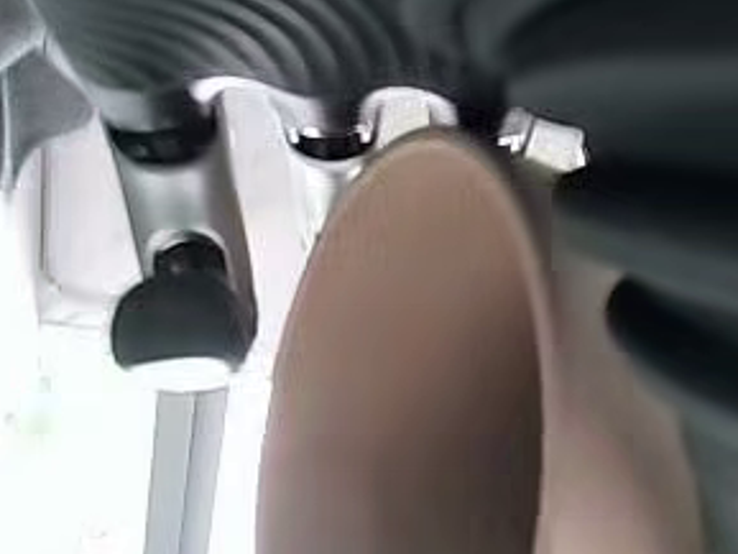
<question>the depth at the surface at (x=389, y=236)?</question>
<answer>Its depth is about 14.0 cm.</answer>
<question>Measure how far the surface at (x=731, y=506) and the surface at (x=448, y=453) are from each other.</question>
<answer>The distance is about 10.2 cm.</answer>
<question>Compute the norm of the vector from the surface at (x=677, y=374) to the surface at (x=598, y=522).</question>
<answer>About 2.4 cm apart.</answer>
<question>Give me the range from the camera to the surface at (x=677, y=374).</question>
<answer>It's about 6.0 cm away.</answer>
